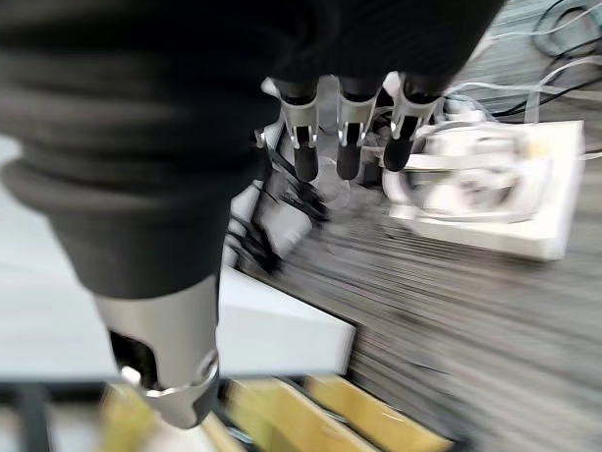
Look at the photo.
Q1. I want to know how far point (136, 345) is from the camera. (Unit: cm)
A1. 6.4

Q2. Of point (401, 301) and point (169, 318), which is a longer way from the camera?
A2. point (401, 301)

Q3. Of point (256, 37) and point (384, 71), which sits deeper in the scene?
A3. point (384, 71)

